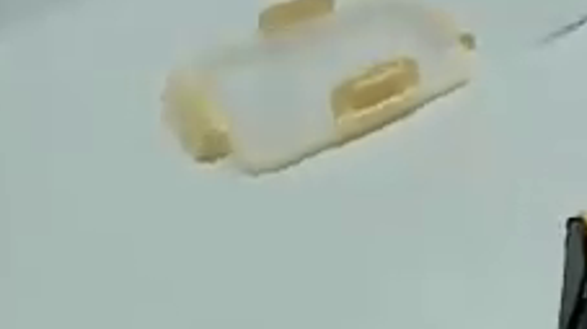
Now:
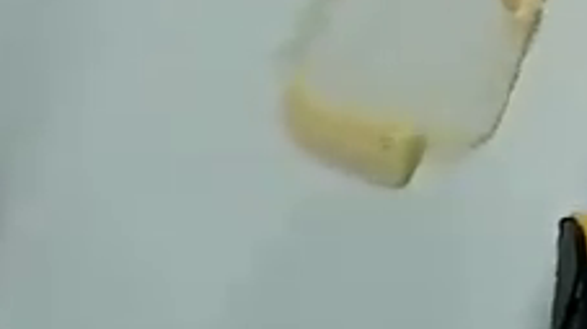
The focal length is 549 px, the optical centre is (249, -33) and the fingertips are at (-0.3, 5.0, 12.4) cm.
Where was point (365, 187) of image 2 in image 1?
[179, 151]
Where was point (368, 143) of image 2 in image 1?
[200, 127]
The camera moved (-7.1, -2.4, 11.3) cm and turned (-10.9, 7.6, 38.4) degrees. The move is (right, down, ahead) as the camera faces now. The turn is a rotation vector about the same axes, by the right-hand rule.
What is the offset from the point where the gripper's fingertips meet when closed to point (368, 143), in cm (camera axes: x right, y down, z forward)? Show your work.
In image 1: (200, 127)
Lens distortion: small
Without the rotation = (200, 127) rotated by (10.9, -7.6, -38.4) degrees = (208, 45)
Shift in x = 208 − 368 = -160 px
Pixels from centre = 208 − 249 = -41 px
Depth = (focal length × move right − pixels from centre × move ahead) / shift = (549 × (-7.1) − (-41) × 11.3) / (-160) = (-3897.9 − (-463.3)) / (-160) = -3434.6 / (-160) = 21.5 cm
Right of the camera ≈ 4.9 cm
Down from the camera ≈ 7.3 cm
Offset = (right, down, depth) − fingertips = (4.9, 7.3, 21.5) − (-0.3, 5.0, 12.4) = (5.2, 2.3, 9.1) cm
Between the fingers? no
